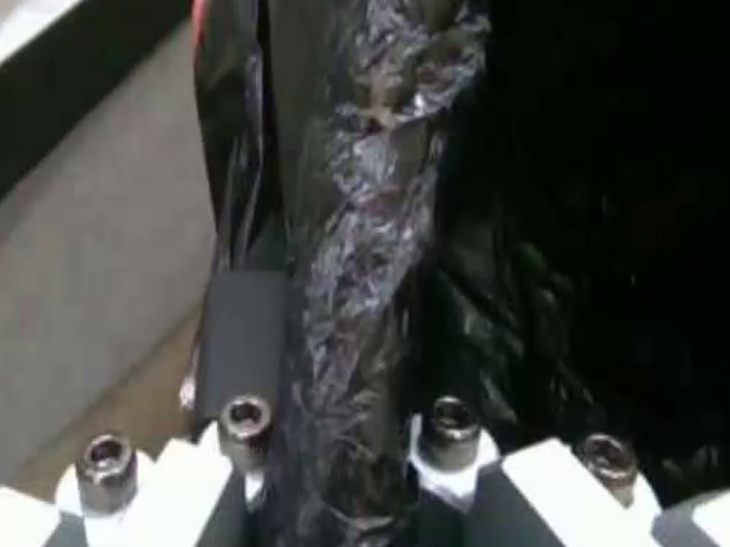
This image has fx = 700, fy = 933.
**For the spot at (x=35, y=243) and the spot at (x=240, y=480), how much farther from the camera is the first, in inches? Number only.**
10.3

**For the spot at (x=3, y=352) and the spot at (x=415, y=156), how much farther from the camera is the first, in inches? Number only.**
10.8

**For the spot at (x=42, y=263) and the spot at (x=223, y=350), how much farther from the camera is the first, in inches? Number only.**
9.9

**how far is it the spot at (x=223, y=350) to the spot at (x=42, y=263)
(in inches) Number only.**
11.6

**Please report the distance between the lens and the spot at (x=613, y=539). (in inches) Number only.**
3.2

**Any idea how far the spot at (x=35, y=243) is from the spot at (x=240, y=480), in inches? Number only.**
12.2

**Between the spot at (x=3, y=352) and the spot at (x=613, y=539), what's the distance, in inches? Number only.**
14.6

